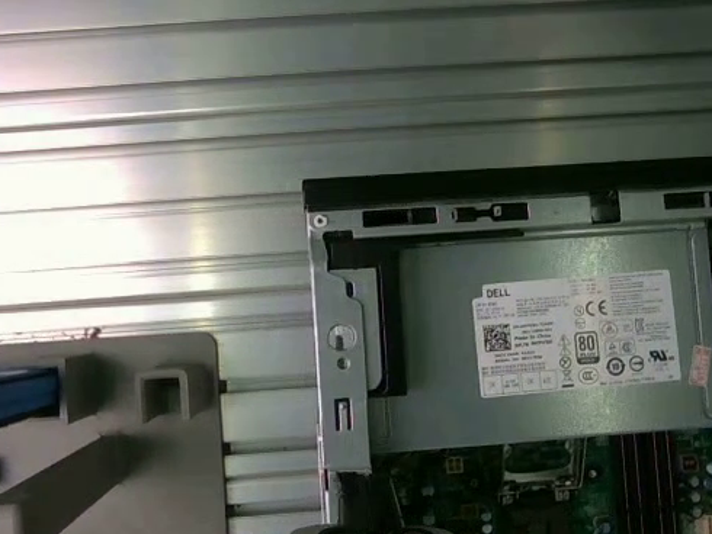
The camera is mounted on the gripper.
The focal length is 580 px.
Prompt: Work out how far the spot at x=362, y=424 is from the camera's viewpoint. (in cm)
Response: roughly 19.8 centimetres

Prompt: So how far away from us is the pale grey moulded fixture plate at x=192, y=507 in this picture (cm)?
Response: roughly 35.3 centimetres

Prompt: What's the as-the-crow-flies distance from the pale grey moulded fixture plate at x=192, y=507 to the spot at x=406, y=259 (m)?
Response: roughly 0.239 metres

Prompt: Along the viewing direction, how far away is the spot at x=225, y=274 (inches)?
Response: roughly 14.6 inches

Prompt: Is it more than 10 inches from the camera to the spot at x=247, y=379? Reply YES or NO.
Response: YES

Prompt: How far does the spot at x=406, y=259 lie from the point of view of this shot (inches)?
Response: roughly 8.5 inches

